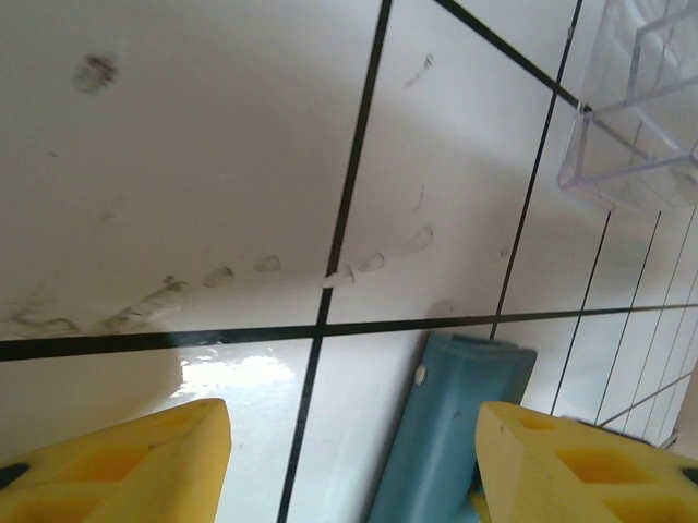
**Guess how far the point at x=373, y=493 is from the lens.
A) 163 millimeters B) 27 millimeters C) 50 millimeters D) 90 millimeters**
A

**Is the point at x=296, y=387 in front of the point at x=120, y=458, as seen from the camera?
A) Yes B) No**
B

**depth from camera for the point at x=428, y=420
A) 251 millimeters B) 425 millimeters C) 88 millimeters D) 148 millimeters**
D

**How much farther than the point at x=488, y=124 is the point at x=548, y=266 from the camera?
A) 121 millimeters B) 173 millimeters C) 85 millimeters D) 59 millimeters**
D

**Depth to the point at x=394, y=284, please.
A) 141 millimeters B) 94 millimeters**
A

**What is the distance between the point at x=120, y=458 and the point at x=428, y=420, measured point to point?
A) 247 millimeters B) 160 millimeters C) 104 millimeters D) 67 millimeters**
C

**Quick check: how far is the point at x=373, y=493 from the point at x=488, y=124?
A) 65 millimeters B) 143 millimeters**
B

